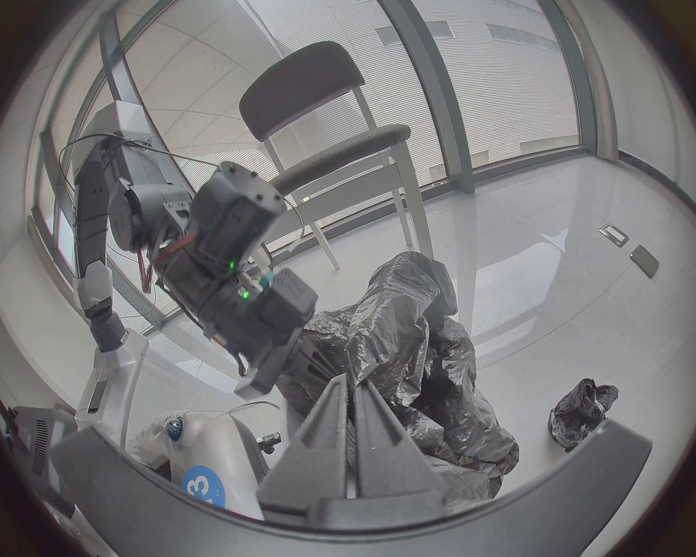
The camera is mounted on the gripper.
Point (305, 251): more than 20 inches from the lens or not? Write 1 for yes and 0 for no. 1
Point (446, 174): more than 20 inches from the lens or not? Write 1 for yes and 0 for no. 1
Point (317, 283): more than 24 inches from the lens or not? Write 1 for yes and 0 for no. 1
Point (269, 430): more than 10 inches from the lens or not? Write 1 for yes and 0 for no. 1
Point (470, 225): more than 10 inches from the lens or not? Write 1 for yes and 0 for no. 1
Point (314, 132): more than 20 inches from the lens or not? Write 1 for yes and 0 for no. 1
